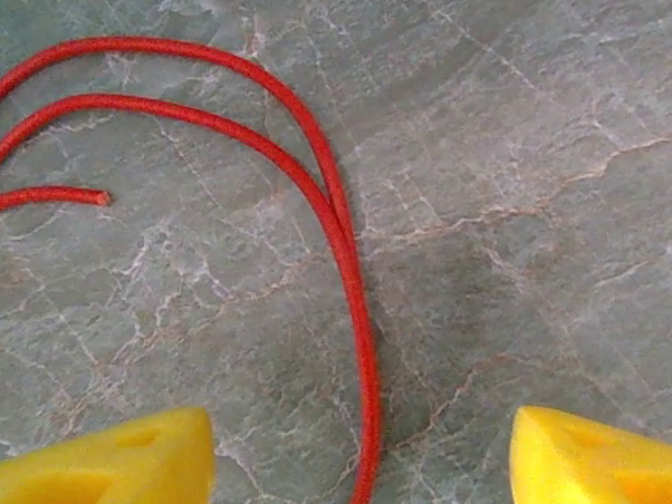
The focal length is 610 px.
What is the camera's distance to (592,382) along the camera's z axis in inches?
4.54

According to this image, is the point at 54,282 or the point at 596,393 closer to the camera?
the point at 596,393

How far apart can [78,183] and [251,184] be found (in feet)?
0.138

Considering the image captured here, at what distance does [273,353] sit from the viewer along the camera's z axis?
0.129 meters

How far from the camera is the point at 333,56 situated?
12.8 centimetres

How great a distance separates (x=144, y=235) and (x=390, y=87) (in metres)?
0.063

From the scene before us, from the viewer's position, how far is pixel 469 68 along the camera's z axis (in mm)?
121

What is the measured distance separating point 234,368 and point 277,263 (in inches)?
0.95

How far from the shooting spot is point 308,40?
0.129 m

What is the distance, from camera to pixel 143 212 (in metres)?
0.136

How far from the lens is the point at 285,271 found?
129 millimetres

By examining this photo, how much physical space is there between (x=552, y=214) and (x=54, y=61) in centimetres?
11.7

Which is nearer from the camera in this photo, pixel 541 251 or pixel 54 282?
pixel 541 251

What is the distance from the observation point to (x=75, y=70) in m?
0.141

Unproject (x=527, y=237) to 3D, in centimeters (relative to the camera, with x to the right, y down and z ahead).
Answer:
(3.8, -0.3, 11.8)

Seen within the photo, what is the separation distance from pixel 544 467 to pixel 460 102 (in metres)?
0.072

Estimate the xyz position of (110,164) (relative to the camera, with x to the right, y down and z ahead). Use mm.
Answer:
(-51, -20, 138)

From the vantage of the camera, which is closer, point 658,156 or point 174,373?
point 658,156

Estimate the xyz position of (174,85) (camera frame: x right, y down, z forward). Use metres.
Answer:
(-0.036, -0.038, 0.135)

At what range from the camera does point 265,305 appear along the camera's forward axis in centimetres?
13.0

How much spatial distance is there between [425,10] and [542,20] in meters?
0.024
